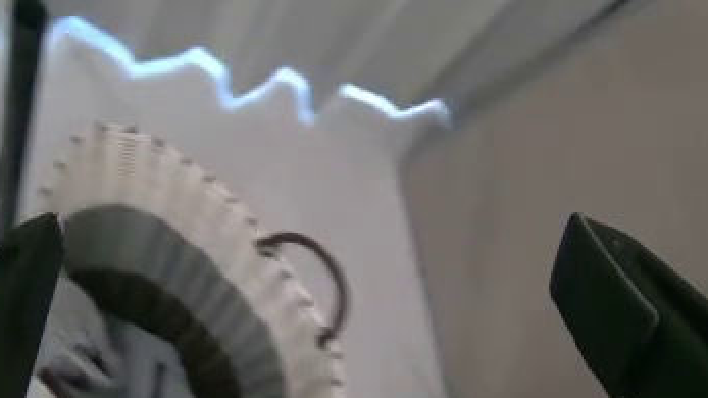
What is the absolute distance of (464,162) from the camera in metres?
1.45

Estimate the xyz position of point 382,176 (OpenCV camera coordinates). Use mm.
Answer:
(60, -50, 1559)

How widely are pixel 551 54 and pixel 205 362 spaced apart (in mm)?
888

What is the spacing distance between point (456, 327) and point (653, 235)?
1.428ft

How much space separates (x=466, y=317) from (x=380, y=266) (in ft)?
0.67

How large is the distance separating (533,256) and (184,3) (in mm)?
801

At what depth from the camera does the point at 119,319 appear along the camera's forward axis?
103.3 cm

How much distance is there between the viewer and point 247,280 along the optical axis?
844mm

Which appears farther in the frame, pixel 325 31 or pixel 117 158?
pixel 325 31

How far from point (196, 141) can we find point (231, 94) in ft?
0.51

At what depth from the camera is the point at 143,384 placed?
1.03 metres

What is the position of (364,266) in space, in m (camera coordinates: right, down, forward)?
(0.018, 0.143, 1.412)

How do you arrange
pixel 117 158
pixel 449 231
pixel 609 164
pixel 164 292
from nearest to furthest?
pixel 117 158 → pixel 164 292 → pixel 609 164 → pixel 449 231

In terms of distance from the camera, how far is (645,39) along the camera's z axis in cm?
118.1

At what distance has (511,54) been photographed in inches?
59.56

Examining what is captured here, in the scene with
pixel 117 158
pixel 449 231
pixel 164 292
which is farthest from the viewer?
pixel 449 231

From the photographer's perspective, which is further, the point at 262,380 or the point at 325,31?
the point at 325,31

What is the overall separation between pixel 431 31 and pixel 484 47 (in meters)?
0.15

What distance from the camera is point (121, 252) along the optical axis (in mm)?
939

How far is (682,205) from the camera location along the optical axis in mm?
1079

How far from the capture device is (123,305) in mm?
1012

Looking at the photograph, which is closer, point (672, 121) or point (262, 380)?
point (262, 380)

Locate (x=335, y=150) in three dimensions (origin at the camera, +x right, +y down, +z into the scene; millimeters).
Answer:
(-46, -110, 1528)
